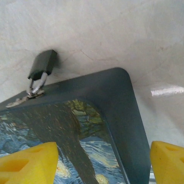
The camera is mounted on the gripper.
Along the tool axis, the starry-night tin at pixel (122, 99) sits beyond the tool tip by 3.1 centimetres.
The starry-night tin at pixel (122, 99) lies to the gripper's right.
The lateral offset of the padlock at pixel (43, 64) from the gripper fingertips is 6.0 centimetres left.
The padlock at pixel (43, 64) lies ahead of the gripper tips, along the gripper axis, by 8.1 centimetres.
